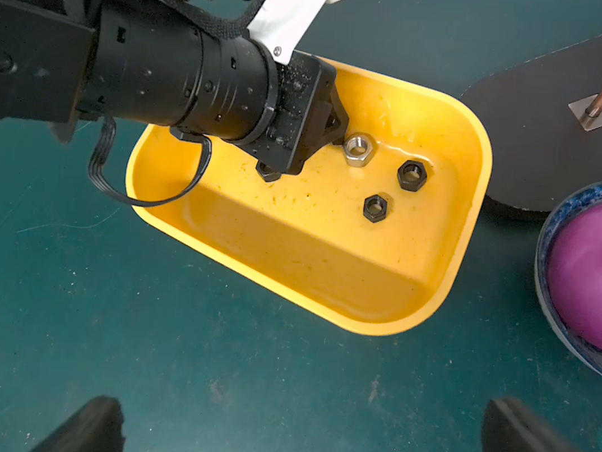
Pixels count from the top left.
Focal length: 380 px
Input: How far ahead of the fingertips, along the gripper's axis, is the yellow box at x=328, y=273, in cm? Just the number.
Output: 18.0
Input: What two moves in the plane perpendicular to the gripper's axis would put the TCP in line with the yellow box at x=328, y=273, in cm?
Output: right by 2.6 / down by 8.6
